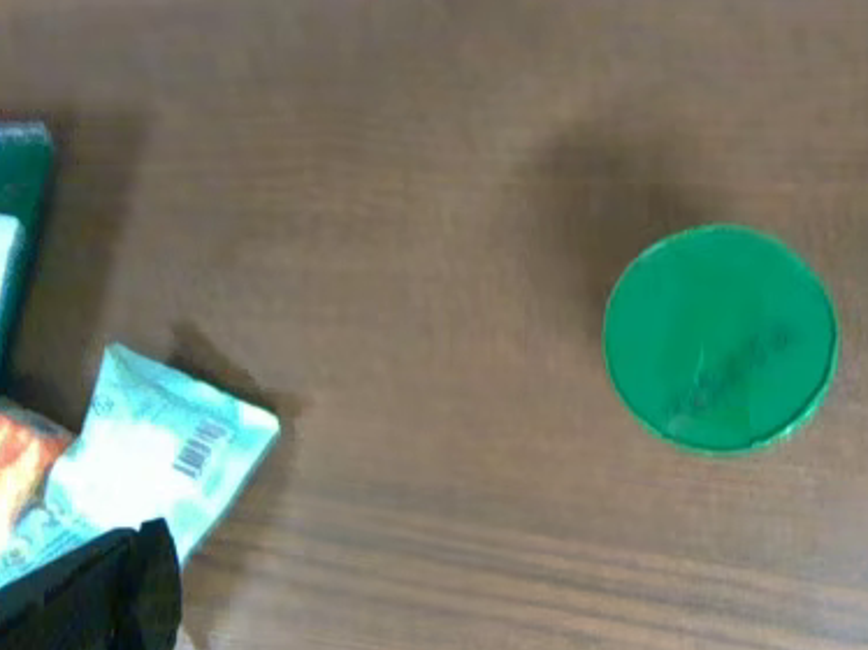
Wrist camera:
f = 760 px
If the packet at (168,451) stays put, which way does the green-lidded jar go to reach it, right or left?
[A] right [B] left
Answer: B
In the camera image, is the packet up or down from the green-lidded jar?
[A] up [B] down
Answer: B
